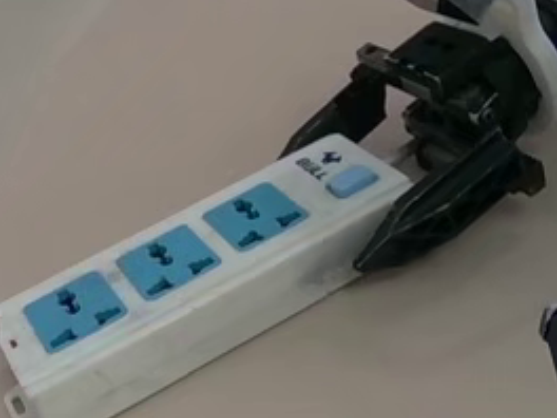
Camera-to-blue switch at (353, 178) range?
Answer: Approximately 33.7 cm.
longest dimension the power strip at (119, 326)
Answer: Approximately 17.1 cm.
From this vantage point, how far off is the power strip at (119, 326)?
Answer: Approximately 30.8 cm.
